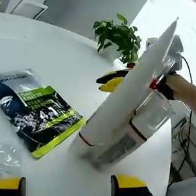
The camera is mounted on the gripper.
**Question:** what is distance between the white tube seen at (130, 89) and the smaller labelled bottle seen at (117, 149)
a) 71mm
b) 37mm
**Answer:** a) 71mm

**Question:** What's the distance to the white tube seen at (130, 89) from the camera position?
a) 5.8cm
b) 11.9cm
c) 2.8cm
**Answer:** b) 11.9cm

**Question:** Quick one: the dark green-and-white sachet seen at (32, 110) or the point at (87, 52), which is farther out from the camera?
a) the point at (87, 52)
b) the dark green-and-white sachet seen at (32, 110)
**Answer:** a) the point at (87, 52)

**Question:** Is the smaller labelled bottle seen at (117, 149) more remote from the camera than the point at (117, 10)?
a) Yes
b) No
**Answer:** b) No

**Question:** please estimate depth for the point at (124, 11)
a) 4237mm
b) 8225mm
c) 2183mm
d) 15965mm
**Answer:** c) 2183mm

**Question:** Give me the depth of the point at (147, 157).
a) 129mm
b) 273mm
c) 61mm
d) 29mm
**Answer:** b) 273mm

